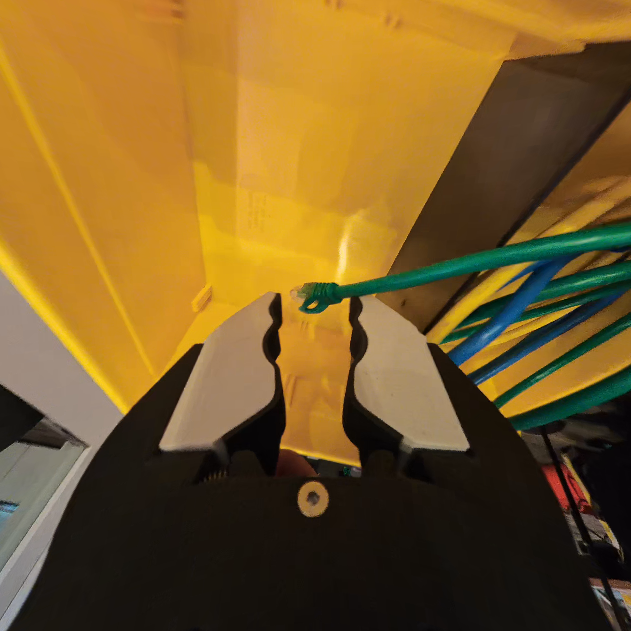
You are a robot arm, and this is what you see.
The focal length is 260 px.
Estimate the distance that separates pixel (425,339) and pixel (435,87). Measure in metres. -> 0.107
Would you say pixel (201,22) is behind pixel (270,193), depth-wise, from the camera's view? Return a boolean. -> false
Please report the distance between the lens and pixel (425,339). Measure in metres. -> 0.093
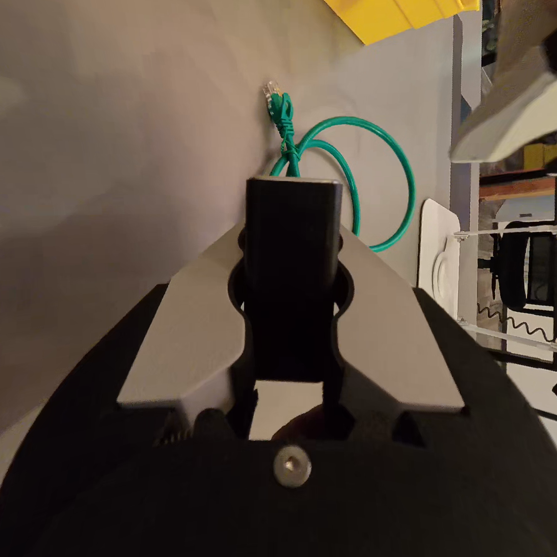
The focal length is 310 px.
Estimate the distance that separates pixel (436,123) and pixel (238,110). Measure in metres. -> 0.383
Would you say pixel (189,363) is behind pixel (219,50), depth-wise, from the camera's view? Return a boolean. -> false
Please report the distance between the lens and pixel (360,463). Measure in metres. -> 0.052
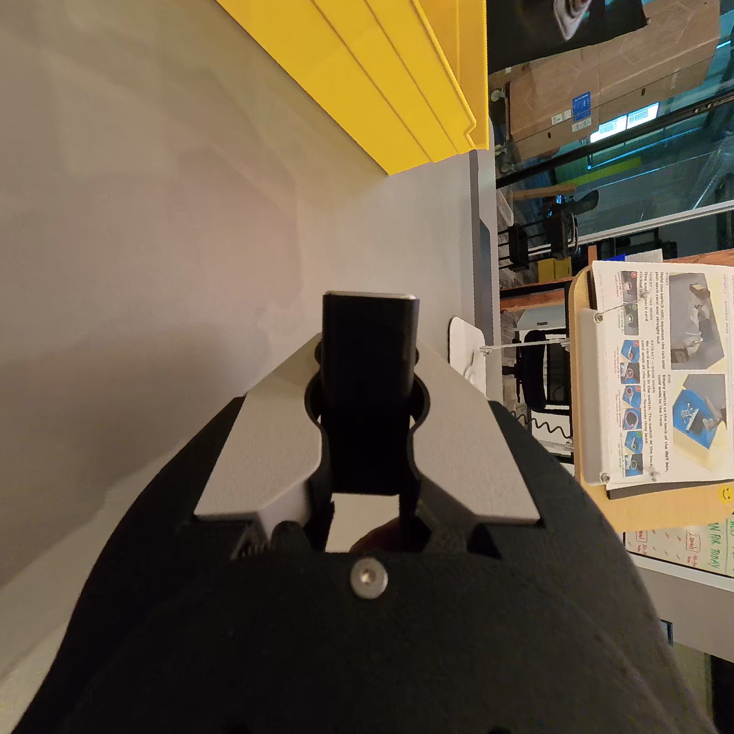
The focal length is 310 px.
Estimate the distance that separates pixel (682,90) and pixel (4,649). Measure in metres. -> 4.646
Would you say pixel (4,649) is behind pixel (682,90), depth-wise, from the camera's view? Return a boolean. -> false
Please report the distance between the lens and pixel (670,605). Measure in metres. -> 4.348
